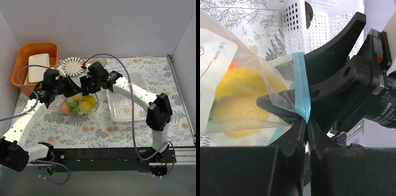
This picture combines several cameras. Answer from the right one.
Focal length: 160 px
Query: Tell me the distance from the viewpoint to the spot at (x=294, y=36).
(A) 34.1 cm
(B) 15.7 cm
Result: A
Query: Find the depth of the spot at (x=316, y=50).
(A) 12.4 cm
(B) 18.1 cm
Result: B
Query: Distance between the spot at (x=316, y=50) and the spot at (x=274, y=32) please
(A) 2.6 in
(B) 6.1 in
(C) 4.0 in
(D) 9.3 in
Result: D
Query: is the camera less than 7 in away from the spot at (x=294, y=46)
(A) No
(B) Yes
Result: A
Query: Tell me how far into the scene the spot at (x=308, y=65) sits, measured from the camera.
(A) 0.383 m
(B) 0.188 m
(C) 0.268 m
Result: B
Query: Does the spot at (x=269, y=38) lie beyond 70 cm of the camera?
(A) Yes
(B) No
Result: B
